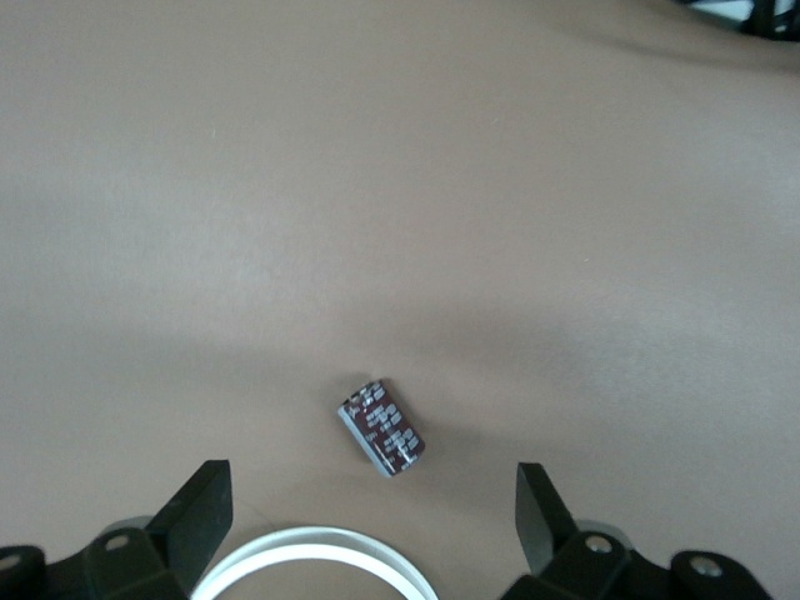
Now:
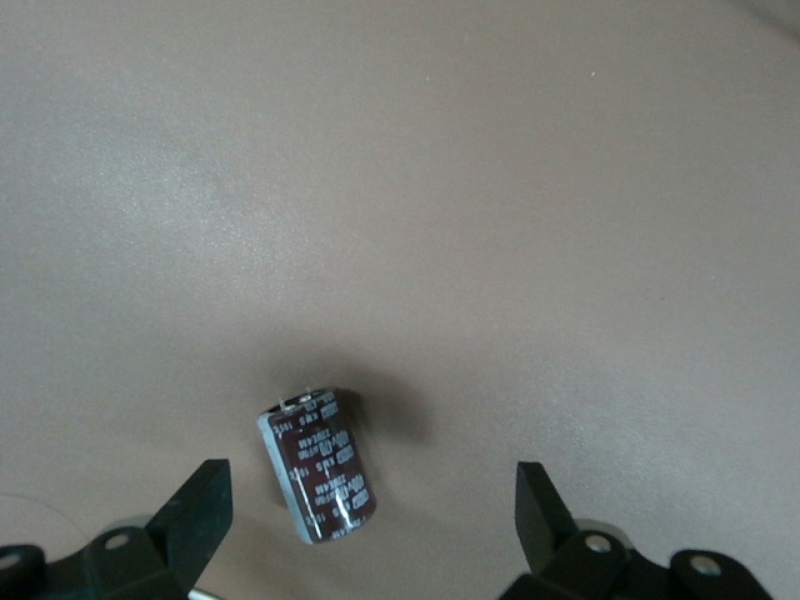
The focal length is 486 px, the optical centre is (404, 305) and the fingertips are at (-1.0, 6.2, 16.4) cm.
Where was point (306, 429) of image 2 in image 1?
[368, 408]
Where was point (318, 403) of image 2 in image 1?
[371, 391]
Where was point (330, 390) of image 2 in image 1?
[377, 381]
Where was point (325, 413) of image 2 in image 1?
[377, 396]
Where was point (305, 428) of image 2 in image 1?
[367, 408]
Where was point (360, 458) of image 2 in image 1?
[406, 417]
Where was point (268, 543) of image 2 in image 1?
[360, 482]
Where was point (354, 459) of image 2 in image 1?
[403, 419]
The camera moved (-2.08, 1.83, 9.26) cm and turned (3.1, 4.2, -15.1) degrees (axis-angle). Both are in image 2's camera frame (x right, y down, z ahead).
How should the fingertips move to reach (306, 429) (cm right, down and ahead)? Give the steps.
In image 1: (368, 408)
Lens distortion: small
Corrected for the turn = (368, 408) rotated by (-3.1, -4.2, 15.1) degrees = (302, 419)
Parallax in y = 419 - 429 = -10 px
Pixels from centre = 419 - 305 = 114 px
Depth = (focal length * move down - pixels from centre * move ahead) / parallax = (486 * 1.83 - 114 * 9.26) / (-10) = (889.38 - 1055.64) / (-10) = -166.26 / (-10) = 16.6 cm
Right of the camera = (x - centre x) * depth / focal length = (306 - 404) * 16.6 / 486 = -3.3 cm
Down from the camera = (y - centre y) * depth / focal length = (429 - 305) * 16.6 / 486 = 4.2 cm
From the fingertips = (right, down, depth) - fingertips = (-3.3, 4.2, 16.6) - (-1.0, 6.2, 16.4) = (-2.3, -2.0, 0.2) cm
Is that point where the fingertips would close? no
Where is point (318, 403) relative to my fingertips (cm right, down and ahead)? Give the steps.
In image 1: (371, 391)
Lens distortion: small
Corrected for the turn = (371, 391) rotated by (-3.1, -4.2, 15.1) degrees = (310, 402)
Parallax in x = 310 - 318 = -8 px, too small to triangulate
Estimated depth ≈ 16.4 cm
Right of the camera = (x - centre x) * depth / focal length = (318 - 404) * 16.4 / 486 = -2.9 cm
Down from the camera = (y - centre y) * depth / focal length = (403 - 305) * 16.4 / 486 = 3.3 cm
From the fingertips = (right, down, depth) - fingertips = (-2.9, 3.3, 16.4) - (-1.0, 6.2, 16.4) = (-1.9, -2.9, 0.0) cm
Is that point where the fingertips would close? no
